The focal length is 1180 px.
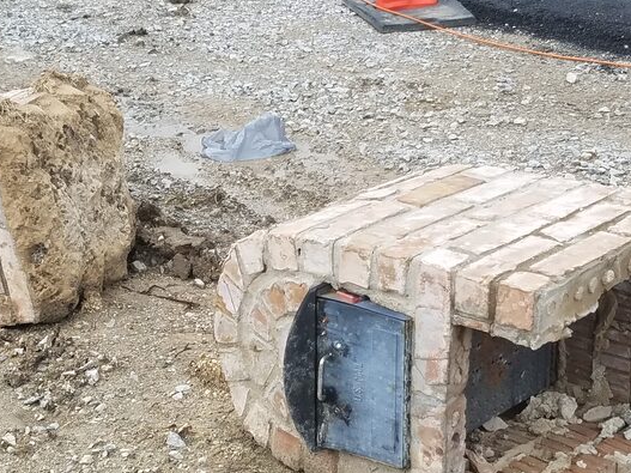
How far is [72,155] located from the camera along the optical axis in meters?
3.93

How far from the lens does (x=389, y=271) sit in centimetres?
269

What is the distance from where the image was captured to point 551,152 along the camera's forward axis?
208 inches

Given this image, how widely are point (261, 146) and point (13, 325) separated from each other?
1.94 m

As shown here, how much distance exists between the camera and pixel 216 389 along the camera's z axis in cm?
357

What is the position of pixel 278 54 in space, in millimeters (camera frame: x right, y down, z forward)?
(-215, -1053, 6794)

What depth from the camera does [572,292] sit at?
260 centimetres

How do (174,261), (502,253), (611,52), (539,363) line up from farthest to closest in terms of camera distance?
(611,52) > (174,261) > (539,363) > (502,253)

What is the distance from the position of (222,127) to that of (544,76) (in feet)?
5.66

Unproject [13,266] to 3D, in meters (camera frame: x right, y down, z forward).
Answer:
(-0.97, 0.10, 3.74)

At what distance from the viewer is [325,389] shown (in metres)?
2.92

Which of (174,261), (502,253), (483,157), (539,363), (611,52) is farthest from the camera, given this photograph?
(611,52)

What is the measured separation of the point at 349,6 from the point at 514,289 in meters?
5.29

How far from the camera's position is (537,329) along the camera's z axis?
8.25 feet

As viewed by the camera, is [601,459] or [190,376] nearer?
[601,459]

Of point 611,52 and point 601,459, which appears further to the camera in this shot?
point 611,52

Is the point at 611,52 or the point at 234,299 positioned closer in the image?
the point at 234,299

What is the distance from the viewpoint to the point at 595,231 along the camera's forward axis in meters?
2.86

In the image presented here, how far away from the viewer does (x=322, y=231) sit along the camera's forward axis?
9.37ft

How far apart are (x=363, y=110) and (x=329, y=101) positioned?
23 centimetres

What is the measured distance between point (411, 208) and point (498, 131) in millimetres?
2644

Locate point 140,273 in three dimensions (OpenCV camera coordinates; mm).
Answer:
(-651, 139, 4364)

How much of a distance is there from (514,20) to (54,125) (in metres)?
3.99
